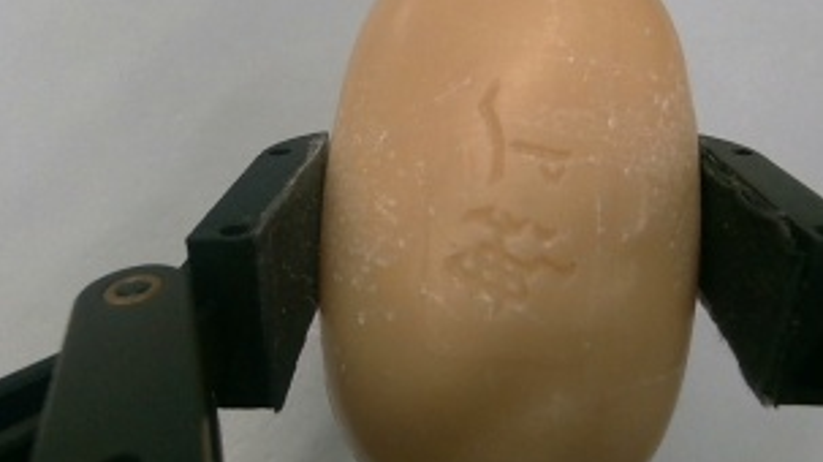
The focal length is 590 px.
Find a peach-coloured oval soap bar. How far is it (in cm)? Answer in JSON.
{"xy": [511, 199], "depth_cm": 7.9}
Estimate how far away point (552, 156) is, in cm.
8.0
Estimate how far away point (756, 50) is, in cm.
16.5
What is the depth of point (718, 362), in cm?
14.9
